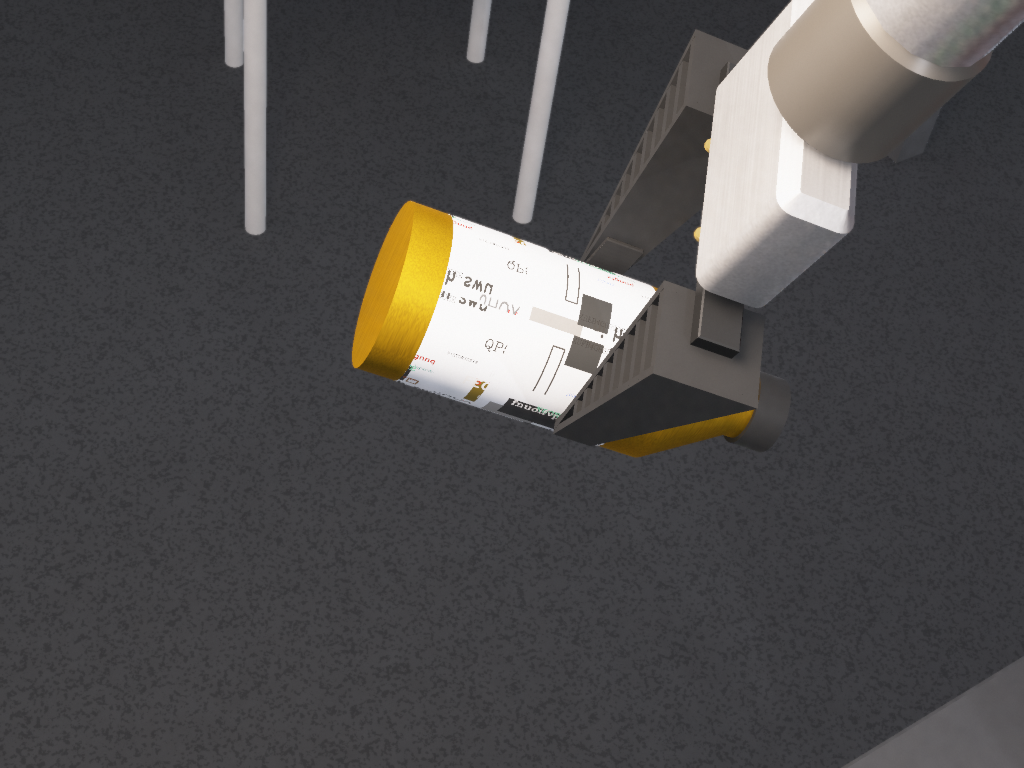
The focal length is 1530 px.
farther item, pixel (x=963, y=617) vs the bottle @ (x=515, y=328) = pixel (x=963, y=617)
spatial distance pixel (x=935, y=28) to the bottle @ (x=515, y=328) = 8.0 in
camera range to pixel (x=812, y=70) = 15.8 in
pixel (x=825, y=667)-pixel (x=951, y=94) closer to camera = pixel (x=951, y=94)
